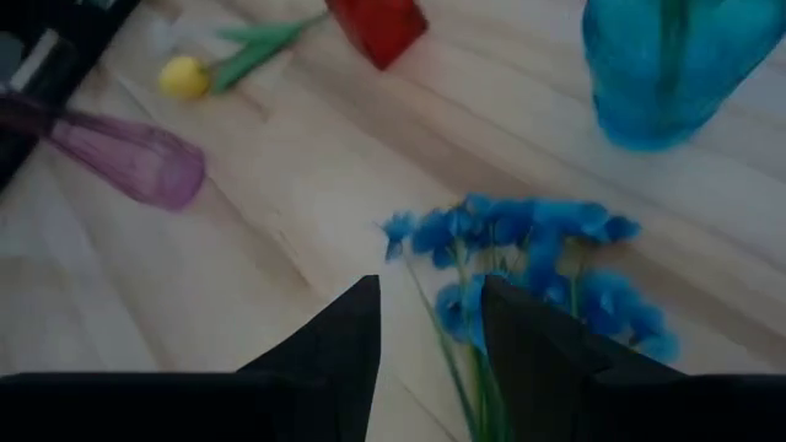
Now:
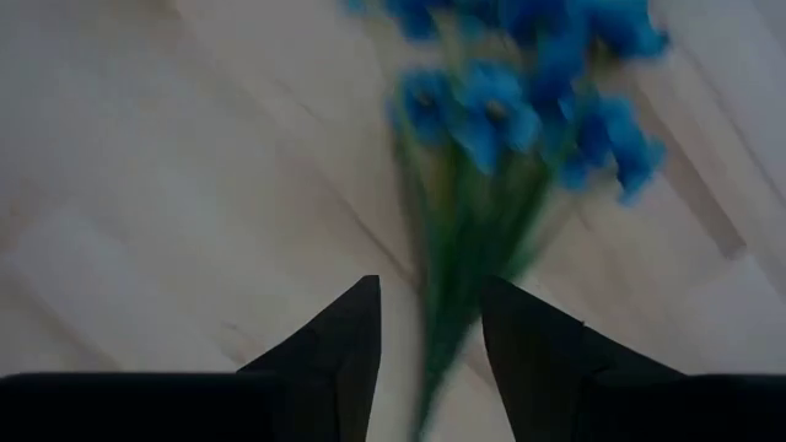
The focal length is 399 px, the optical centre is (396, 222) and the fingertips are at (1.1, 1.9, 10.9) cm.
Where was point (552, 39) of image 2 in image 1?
[536, 243]
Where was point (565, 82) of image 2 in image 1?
[551, 271]
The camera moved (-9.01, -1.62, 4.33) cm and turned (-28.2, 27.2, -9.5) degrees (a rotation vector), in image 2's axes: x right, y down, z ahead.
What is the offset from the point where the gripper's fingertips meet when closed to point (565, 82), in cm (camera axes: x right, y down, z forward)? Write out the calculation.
Match in image 1: (551, 271)
Lens distortion: small
With the camera's turn undone = (551, 271) rotated by (28.2, -27.2, 9.5) degrees = (361, 77)
Parallax in x = 361 - 565 = -204 px
Pixels from centre = 361 - 396 = -35 px
Depth = (focal length * move right - pixels from centre * move ahead) / parallax = (399 * (-9.01) - (-35) * 4.33) / (-204) = (-3594.99 - (-151.55)) / (-204) = -3443.44 / (-204) = 16.9 cm
Right of the camera = (x - centre x) * depth / focal length = (565 - 396) * 16.9 / 399 = 7.2 cm
Down from the camera = (y - centre y) * depth / focal length = (82 - 222) * 16.9 / 399 = -5.9 cm
Offset = (right, down, depth) - fingertips = (7.2, -5.9, 16.9) - (1.1, 1.9, 10.9) = (6.1, -7.8, 6.0) cm
Would closing now pinch that exact spot? no
